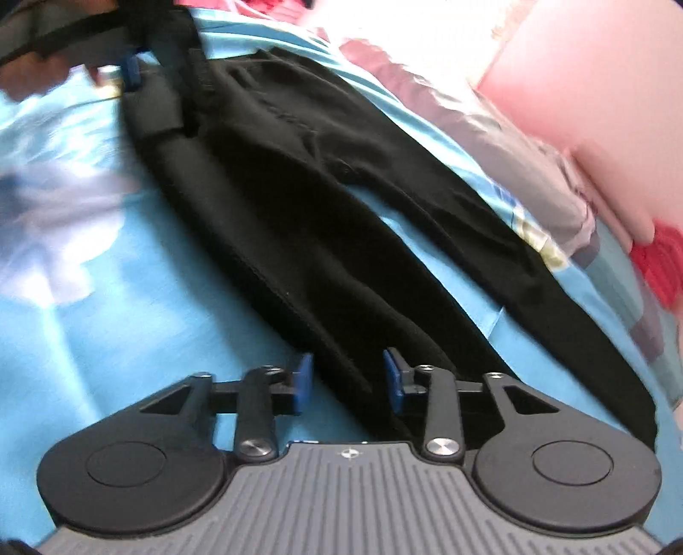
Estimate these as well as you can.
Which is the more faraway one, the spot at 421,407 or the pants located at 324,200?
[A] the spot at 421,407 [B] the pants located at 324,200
B
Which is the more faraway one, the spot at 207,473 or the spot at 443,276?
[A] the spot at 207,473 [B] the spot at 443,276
B
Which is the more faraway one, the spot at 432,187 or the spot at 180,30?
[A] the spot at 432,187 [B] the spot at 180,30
A
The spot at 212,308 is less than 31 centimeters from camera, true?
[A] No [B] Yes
B
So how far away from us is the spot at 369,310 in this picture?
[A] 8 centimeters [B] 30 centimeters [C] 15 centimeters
C
